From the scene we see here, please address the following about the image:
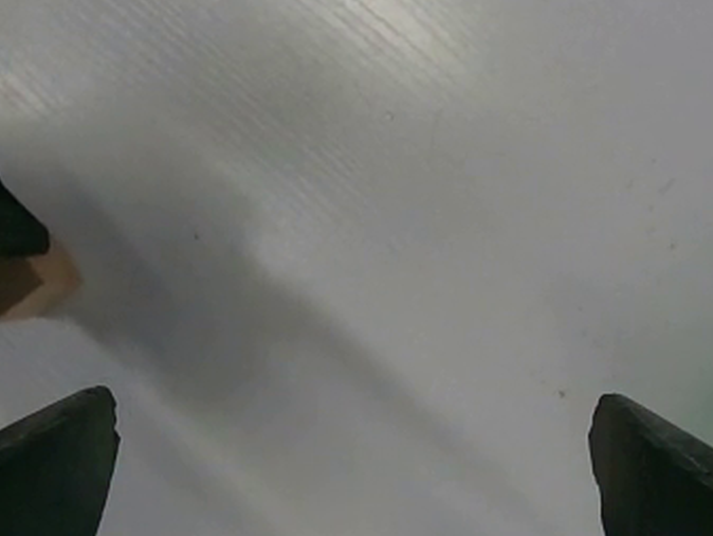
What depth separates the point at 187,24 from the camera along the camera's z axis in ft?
1.15

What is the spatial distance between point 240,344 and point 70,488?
0.22 metres

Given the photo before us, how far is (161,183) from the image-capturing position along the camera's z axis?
1.165 ft

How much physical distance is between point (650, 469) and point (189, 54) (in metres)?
0.29

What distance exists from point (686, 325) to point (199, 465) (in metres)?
0.21

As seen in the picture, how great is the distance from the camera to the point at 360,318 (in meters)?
0.34

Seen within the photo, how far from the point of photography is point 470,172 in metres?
0.33

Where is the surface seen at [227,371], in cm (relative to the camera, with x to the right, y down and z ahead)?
(-5.4, 4.4, 35.2)

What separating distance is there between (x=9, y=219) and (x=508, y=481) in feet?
0.73

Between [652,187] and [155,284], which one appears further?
[155,284]

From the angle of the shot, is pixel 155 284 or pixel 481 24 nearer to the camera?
pixel 481 24

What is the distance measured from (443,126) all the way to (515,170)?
33 millimetres

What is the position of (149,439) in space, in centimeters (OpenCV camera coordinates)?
(-9.0, 7.5, 36.0)

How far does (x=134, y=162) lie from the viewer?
0.36m

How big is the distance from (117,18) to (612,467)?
299mm

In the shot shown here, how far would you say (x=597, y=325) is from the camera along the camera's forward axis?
1.055ft

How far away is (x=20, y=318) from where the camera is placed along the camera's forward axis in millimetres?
348

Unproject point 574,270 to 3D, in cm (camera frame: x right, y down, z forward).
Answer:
(8.5, 0.1, 32.3)

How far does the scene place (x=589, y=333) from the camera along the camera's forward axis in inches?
12.68

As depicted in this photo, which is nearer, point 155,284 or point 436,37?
point 436,37

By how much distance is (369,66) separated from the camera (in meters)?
0.34
